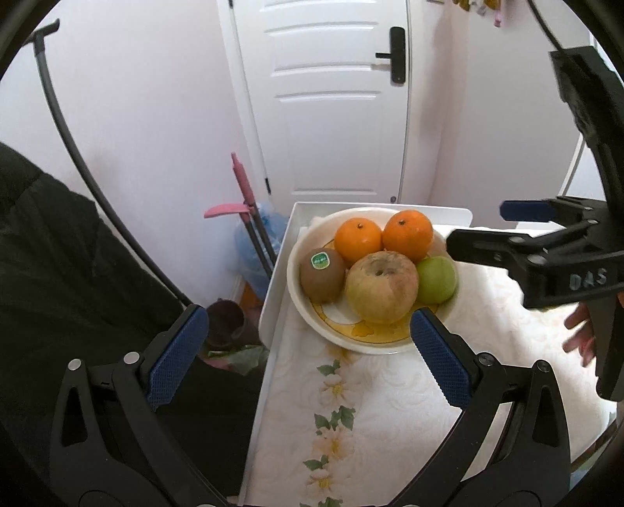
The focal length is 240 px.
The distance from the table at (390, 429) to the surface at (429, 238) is 195 mm.
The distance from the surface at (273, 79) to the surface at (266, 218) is 646 mm.
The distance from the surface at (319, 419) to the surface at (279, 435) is 40 mm.
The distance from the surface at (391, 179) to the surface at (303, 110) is 587 mm.
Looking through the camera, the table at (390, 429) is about 158 mm away.
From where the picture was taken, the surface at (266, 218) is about 881 mm away.
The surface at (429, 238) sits 230 mm from the camera.
